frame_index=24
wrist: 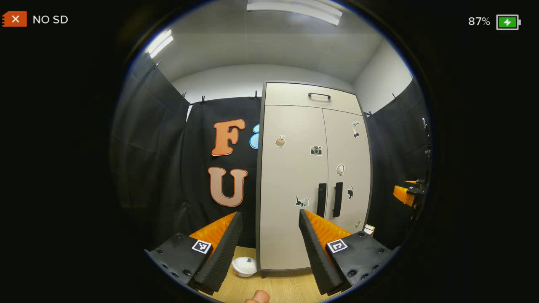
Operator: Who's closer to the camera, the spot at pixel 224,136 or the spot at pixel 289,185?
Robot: the spot at pixel 289,185
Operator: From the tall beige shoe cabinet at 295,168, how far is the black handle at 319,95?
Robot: 45.0 cm
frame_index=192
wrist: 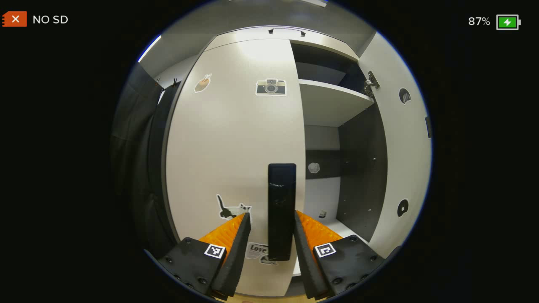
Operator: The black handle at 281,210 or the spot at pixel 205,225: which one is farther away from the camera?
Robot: the spot at pixel 205,225
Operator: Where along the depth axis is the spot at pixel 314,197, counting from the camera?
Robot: 41.5 cm
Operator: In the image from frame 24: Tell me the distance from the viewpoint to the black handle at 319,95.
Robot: 60.8 cm
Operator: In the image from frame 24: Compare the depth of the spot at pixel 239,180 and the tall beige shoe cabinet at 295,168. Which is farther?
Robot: the spot at pixel 239,180
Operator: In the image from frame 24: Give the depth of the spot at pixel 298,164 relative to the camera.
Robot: 53.4 cm
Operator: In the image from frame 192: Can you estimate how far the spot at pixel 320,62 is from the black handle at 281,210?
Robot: 43.6 cm
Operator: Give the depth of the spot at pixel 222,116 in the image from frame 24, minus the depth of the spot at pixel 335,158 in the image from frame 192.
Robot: 76.3 cm
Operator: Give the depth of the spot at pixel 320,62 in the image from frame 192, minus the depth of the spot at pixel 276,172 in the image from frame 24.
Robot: -23.1 cm
